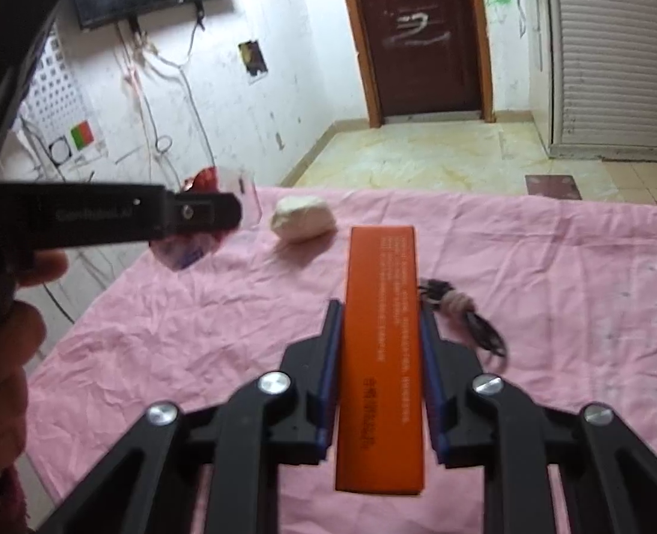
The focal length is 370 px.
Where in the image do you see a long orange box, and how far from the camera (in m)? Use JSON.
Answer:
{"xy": [382, 354], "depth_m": 0.102}

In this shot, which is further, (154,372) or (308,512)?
(154,372)

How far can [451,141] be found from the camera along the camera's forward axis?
2.12 m

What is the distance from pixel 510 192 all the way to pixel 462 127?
2.970ft

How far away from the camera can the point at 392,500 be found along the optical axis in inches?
5.94

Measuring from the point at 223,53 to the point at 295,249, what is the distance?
155.7 centimetres

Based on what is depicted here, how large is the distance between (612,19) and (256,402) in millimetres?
2063

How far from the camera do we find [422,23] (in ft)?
6.66

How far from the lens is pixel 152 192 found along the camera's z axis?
4.37 inches

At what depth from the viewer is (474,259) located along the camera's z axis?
10.11 inches

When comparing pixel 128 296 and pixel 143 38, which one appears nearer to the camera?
pixel 128 296

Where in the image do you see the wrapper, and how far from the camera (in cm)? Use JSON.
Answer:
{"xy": [194, 241], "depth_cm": 16.6}

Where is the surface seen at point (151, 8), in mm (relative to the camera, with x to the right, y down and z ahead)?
(-675, -881, 967)

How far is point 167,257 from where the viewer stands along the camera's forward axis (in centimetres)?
17.0

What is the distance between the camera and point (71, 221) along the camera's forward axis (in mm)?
88

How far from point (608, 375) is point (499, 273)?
108 millimetres

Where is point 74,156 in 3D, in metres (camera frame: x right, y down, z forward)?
(-0.790, -0.302, 0.894)

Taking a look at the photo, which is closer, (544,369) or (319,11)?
(544,369)

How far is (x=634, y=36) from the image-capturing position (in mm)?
1068
